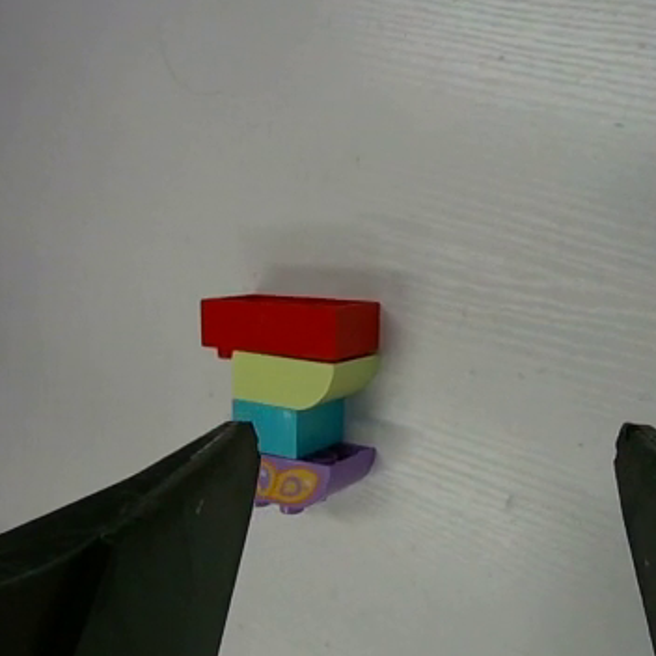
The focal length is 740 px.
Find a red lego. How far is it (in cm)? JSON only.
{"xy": [304, 328], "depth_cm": 26.7}
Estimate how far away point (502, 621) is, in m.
0.277
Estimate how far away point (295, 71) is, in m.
0.295
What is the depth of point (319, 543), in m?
0.312
